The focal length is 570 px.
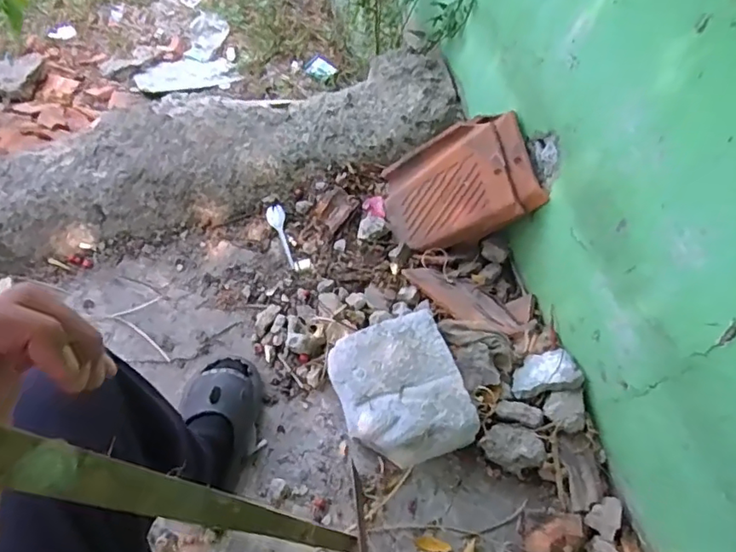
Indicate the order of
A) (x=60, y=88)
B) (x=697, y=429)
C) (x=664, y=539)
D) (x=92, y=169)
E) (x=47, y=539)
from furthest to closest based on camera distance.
(x=60, y=88)
(x=92, y=169)
(x=664, y=539)
(x=697, y=429)
(x=47, y=539)

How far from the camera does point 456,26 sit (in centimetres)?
119.2

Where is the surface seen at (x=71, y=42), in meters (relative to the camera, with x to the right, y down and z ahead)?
(-1.148, -0.906, 2.160)

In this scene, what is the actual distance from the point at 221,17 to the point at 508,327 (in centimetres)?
183.8

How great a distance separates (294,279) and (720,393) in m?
0.73

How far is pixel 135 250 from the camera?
45.22 inches

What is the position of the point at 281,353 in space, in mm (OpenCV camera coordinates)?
(-161, 145, 1045)

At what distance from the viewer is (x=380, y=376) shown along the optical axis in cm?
93.3

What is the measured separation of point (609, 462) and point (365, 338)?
452 mm

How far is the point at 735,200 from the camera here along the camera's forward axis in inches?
24.72

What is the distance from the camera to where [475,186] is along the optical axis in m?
1.05

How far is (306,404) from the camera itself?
1011 mm

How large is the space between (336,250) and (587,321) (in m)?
0.49

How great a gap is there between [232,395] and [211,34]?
5.883ft

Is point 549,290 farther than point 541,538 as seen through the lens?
Yes

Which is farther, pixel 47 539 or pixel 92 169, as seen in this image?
pixel 92 169

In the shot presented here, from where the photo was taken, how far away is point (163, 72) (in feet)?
6.78

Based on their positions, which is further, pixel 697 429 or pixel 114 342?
pixel 114 342

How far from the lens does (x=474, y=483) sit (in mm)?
945

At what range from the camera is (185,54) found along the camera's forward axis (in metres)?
2.20

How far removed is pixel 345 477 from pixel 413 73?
2.826 ft

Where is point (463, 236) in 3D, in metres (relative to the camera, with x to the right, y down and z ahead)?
(0.182, -0.076, 1.089)

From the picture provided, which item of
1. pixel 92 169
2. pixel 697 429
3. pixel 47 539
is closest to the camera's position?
pixel 47 539
